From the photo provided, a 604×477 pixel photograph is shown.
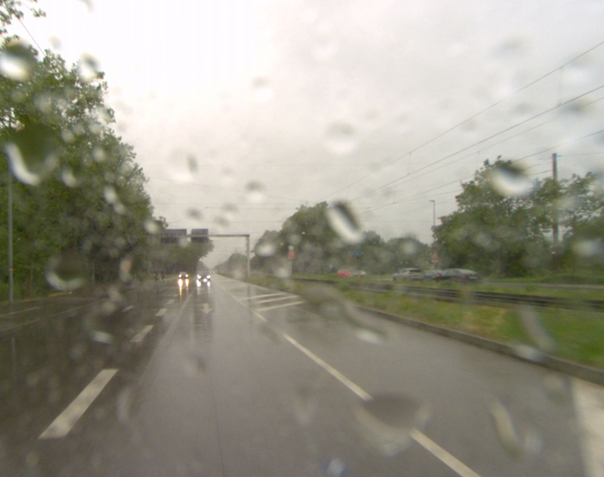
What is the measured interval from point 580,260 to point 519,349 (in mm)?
52282

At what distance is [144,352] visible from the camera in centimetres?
869

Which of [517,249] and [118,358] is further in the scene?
[517,249]

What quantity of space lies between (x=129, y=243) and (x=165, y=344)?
114 ft

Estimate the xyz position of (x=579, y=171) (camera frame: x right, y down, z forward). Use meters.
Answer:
(20.94, -5.02, 42.98)

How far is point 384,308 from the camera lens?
48.4 ft

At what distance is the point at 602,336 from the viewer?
27.0ft

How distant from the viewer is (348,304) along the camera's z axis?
17336 millimetres

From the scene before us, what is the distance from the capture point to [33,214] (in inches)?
850

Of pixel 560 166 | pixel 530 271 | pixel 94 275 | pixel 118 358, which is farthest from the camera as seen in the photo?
pixel 530 271

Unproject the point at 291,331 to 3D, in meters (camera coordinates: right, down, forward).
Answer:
(-0.39, 2.34, 11.57)

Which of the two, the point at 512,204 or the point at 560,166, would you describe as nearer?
the point at 560,166

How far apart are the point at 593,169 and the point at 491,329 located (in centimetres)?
3808

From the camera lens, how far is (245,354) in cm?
868

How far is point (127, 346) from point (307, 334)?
168 inches

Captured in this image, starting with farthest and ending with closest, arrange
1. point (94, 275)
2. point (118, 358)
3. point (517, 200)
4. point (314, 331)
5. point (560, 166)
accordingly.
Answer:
1. point (517, 200)
2. point (560, 166)
3. point (94, 275)
4. point (314, 331)
5. point (118, 358)

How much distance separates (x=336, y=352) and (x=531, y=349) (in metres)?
3.00

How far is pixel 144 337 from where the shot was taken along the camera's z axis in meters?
10.7

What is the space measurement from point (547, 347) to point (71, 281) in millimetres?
31085

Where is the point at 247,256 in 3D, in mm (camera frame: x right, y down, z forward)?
(-7812, 2485, 61213)

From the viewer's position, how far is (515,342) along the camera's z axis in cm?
852

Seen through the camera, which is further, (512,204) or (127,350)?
(512,204)

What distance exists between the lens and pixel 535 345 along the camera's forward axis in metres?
8.23
